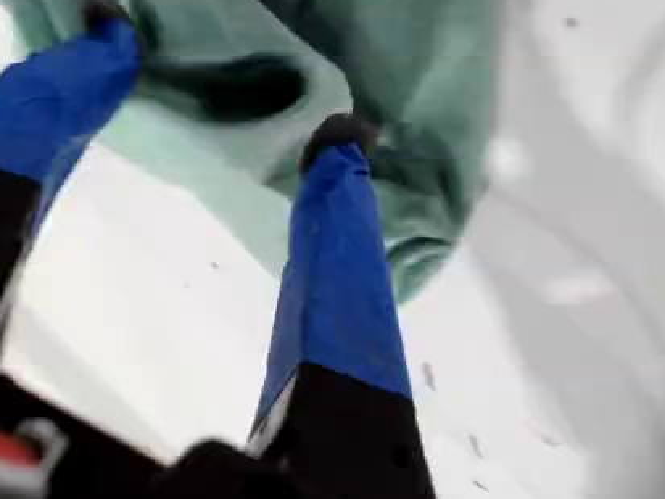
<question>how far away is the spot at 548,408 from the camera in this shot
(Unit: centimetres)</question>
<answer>Seen from the camera, the spot at 548,408 lies at a depth of 31.7 cm.</answer>
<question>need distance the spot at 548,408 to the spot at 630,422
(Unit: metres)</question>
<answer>Taking depth into account, the spot at 548,408 and the spot at 630,422 are 0.030 m apart.</answer>
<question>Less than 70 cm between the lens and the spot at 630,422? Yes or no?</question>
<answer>Yes</answer>
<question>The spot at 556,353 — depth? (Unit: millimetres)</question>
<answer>From where the picture was taken, the spot at 556,353 is about 307 mm away.</answer>
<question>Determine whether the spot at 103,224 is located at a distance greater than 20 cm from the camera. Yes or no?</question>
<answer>Yes</answer>
